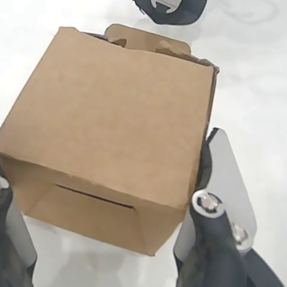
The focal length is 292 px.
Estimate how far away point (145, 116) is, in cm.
12.3
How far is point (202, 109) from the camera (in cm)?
12.7
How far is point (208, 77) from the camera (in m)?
0.137
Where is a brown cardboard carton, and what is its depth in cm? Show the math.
Pixel: (106, 145)
Edge pixels: (15, 102), (199, 160)
Size in pixels = √((199 - 15)² + (160 - 102)²) = 193 px
True size ≈ 8.0 cm
Depth = focal length · true size / size in pixels = 292 · 8.0 / 193 = 12.1 cm
